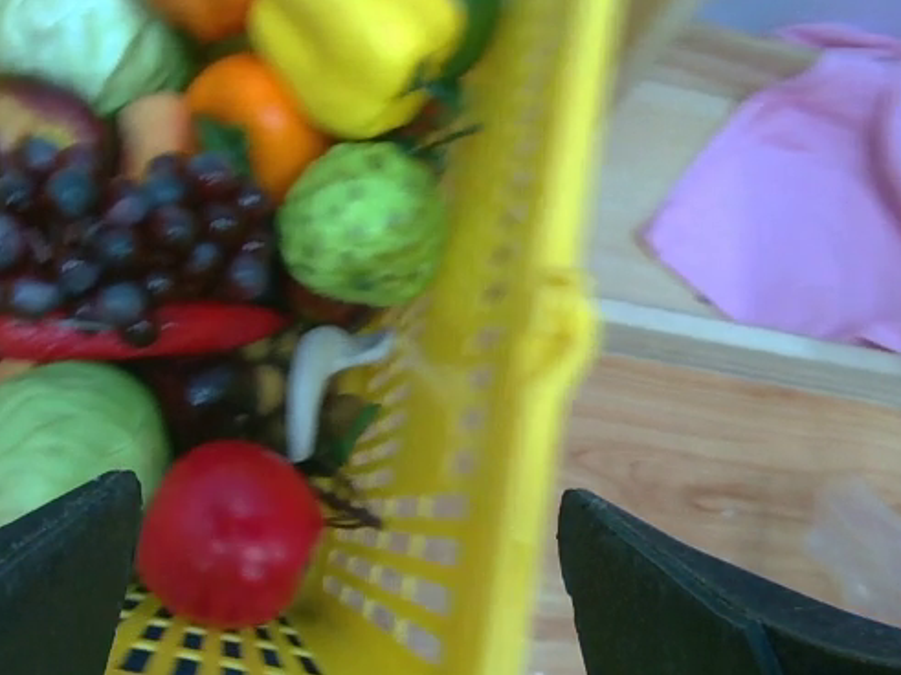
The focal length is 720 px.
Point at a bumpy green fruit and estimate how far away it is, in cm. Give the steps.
Location: (364, 215)
Edge pixels: (279, 224), (444, 224)
Apparent size = 444 - 279 = 165 px
True size ≈ 7.6 cm
Distance from the camera = focal length * true size / apparent size = 720 * 7.6 / 165 = 33.2 cm
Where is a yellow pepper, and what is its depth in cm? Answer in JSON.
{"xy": [356, 33], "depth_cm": 29.7}
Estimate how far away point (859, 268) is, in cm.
51.1
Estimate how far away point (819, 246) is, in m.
0.515
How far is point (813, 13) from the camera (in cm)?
52.3
